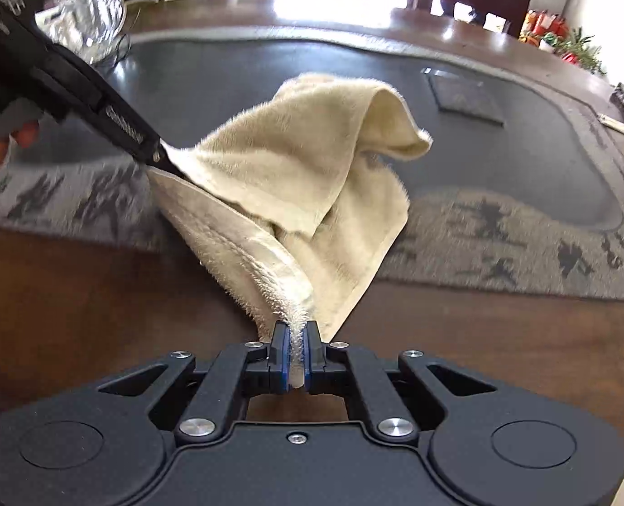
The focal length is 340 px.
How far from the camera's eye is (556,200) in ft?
0.93

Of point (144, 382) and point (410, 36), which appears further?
point (410, 36)

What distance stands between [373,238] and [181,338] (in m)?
0.14

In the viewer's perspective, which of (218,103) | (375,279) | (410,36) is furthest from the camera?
(410,36)

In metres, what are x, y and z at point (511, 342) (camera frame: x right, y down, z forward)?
(0.142, 0.064, 0.205)

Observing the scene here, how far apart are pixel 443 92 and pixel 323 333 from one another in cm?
33.3

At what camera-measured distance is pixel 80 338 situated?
0.18 m

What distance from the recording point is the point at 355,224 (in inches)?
8.91

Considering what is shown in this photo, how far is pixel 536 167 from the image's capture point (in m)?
0.31

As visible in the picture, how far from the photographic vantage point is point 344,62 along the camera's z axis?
1.237 feet

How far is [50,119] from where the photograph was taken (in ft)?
1.00

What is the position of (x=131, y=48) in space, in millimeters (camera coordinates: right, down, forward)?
(-276, -317, 397)

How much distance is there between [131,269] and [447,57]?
49.5 centimetres

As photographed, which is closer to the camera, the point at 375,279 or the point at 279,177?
the point at 279,177

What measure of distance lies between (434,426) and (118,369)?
19.0 centimetres

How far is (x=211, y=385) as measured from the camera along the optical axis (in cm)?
7.1

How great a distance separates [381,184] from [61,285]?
25.2 cm

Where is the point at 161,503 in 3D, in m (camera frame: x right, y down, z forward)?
(-0.021, 0.037, 0.036)

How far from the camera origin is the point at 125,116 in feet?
0.43

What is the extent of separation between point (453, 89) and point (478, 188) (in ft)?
0.58

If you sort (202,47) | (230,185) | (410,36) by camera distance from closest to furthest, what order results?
(230,185) → (202,47) → (410,36)

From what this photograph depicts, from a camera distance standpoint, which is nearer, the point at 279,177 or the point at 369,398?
the point at 369,398

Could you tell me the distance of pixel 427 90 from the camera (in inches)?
14.21
